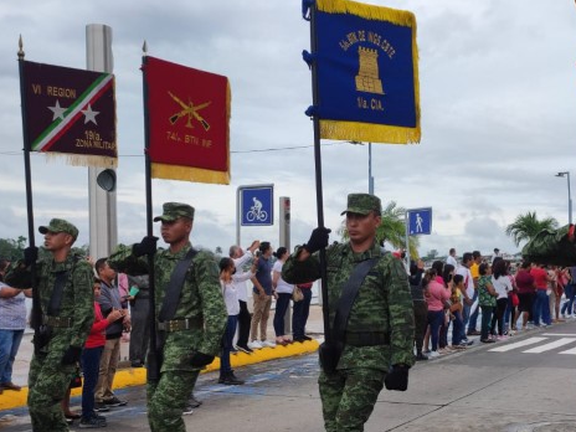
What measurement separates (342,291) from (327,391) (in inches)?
23.7

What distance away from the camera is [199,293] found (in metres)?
5.16

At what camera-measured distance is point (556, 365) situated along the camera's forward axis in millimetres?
11276

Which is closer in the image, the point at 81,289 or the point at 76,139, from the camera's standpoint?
the point at 81,289

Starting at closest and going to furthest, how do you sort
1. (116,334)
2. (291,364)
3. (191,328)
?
(191,328) → (116,334) → (291,364)

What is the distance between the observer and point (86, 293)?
5.85 meters

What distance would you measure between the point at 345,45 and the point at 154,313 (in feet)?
7.99

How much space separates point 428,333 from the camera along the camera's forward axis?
13.8 meters

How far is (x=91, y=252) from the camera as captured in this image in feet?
38.1

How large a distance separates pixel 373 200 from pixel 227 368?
249 inches

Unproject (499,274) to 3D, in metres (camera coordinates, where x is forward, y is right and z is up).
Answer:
(15.91, 4.56, -1.27)

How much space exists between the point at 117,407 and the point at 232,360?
3.53 meters

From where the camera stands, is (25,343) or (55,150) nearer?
(55,150)

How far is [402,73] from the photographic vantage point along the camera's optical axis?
624 centimetres

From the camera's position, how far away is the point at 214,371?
1131cm

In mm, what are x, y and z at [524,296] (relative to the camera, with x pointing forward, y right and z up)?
(18083, 5811, -1961)

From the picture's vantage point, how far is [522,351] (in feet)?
44.0

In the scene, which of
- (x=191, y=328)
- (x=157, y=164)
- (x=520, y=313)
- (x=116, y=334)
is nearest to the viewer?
(x=191, y=328)

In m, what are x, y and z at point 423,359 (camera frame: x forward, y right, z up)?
(12.58, 2.32, -2.45)

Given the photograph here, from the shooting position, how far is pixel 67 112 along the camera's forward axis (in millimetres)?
7703

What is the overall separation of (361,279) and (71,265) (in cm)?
263

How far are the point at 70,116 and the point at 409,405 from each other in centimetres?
472

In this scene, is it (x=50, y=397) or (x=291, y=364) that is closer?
(x=50, y=397)
